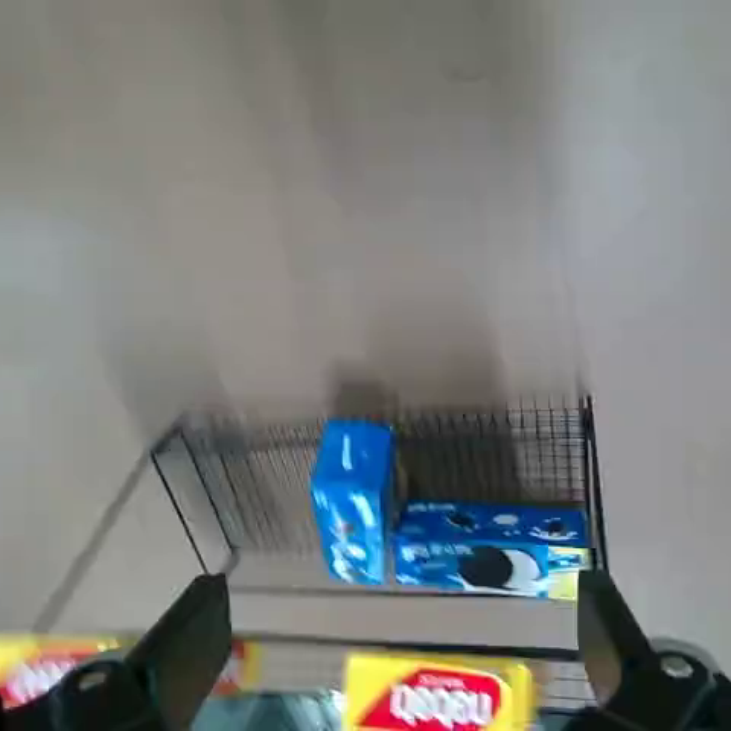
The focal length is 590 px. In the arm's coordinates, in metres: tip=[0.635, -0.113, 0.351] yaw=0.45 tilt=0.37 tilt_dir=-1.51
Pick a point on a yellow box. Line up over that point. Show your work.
Yellow box: at (440, 695)
Spot straight below the gripper: (492, 247)
Gap right in the picture ≈ -0.003 m
Gap up in the picture ≈ -0.156 m
Picture right, in the arm's axes = (cos(yaw), sin(yaw)) = (cos(0.45), sin(0.45)) = (0.900, 0.435)
Picture up, in the arm's axes = (-sin(yaw), cos(yaw)) = (-0.435, 0.900)
Move = gap right × picture right + gap up × picture up = -0.003 × (0.900, 0.435) + (-0.156) × (-0.435, 0.900) = (0.065, -0.142) m
Target = tip + move = (0.635, -0.113) + (0.065, -0.142) = (0.700, -0.255) m
Distance to move = √(0.065² + (-0.142)²) = 0.156 m
Lined up before moving (within 0.02 m)? 0.156 ≥ 0.02, so no
